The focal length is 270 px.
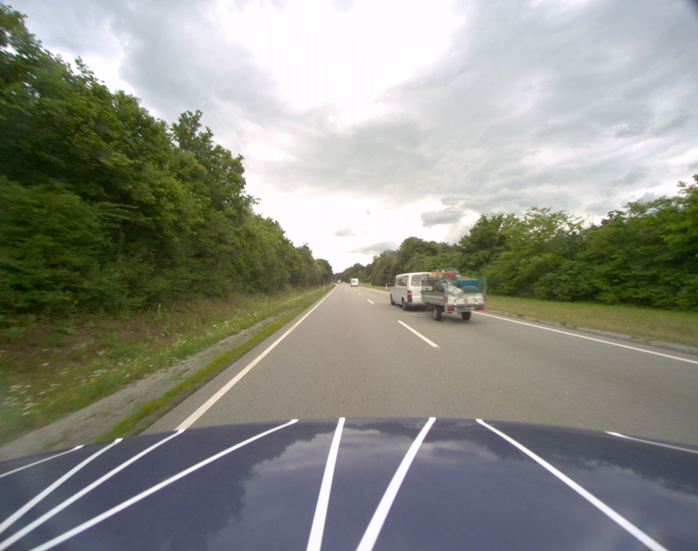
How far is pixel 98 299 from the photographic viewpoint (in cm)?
744

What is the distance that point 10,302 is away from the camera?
5.53 metres

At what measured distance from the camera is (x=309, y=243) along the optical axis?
2720 inches

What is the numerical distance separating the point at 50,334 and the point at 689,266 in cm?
2843

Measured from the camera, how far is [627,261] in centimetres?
1983

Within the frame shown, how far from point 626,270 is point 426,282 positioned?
58.8 ft

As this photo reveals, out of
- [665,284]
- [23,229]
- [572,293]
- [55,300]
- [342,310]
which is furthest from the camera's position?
[572,293]

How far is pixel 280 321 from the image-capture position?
38.7 feet

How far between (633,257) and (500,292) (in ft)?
60.4

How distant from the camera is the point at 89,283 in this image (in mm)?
7203

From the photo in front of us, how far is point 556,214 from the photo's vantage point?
83.1ft

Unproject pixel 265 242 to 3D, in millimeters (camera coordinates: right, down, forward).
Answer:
(-7402, -2821, 23374)

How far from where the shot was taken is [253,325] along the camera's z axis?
10.7 meters

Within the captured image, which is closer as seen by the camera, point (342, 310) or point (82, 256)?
point (82, 256)

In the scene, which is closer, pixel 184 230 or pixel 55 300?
pixel 55 300

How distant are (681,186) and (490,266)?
59.5 feet

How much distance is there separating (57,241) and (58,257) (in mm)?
702

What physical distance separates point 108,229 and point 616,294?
27.6 meters

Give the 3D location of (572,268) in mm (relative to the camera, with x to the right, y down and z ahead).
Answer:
(17657, -543, 21710)

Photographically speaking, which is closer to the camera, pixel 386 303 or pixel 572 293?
pixel 386 303

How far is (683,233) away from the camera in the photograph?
17.2 metres

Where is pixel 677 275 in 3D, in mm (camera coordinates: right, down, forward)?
(18648, 48, 15710)

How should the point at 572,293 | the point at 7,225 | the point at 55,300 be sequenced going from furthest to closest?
the point at 572,293 → the point at 55,300 → the point at 7,225
